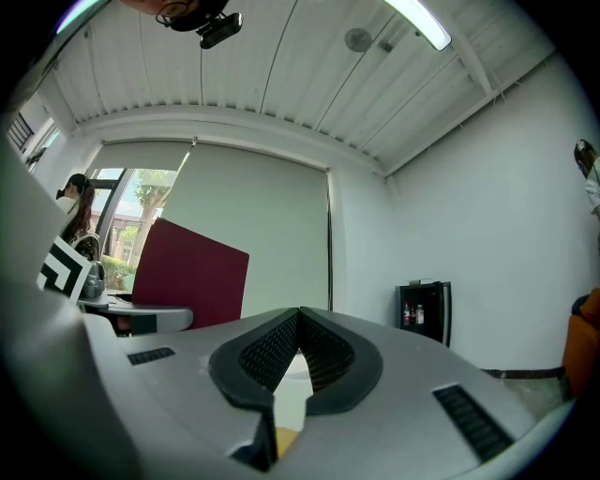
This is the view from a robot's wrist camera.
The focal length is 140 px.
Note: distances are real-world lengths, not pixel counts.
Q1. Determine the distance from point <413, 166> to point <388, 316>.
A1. 2061 millimeters.

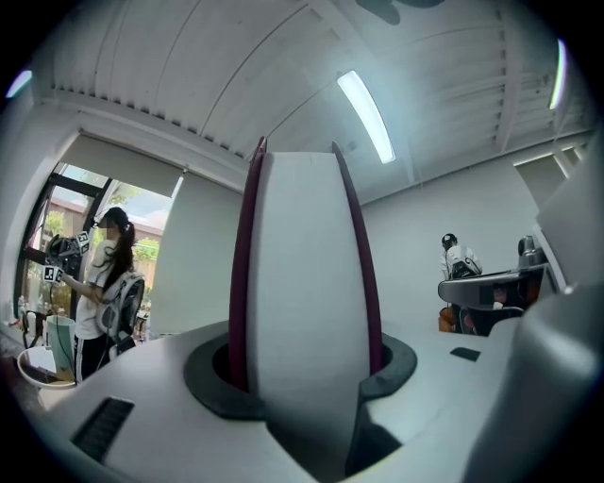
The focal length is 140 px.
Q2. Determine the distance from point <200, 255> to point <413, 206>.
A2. 3309 millimeters.

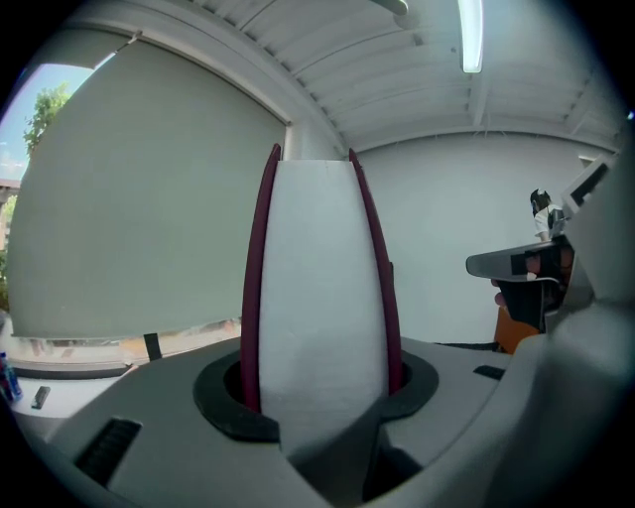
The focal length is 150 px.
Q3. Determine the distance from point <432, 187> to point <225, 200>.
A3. 2154 millimeters.

